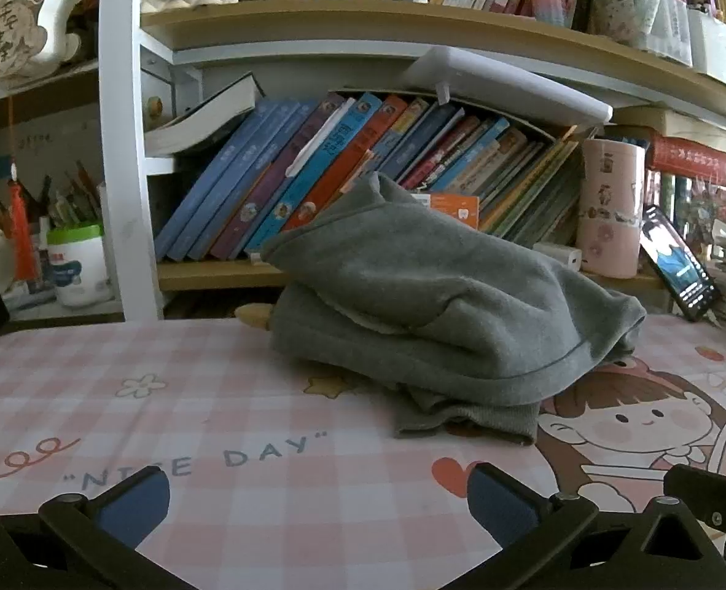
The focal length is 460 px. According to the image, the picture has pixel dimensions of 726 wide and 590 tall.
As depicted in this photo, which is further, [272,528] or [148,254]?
[148,254]

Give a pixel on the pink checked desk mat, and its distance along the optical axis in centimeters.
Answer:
(85, 425), 25.2 centimeters

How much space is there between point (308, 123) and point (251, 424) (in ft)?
1.175

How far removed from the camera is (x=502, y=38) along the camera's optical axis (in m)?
0.464

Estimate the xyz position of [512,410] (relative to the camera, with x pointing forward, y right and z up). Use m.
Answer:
(0.257, 0.090, -0.066)

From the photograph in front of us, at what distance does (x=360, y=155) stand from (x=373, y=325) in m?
0.278

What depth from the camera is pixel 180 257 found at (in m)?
0.512

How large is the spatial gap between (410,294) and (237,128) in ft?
1.092

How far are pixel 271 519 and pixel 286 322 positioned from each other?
156 millimetres

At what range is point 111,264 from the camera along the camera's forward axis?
0.495 metres

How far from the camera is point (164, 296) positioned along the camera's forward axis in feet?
1.557

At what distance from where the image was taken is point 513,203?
0.540 metres

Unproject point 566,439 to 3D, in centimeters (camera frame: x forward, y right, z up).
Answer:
(25.2, 12.7, -8.4)

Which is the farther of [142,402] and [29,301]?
[29,301]

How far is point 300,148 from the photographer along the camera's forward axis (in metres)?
0.500

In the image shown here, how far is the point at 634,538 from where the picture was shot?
0.205ft

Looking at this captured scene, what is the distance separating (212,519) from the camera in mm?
185

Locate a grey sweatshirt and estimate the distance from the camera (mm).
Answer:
(441, 315), 271 mm

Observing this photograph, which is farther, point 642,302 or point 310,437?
point 642,302
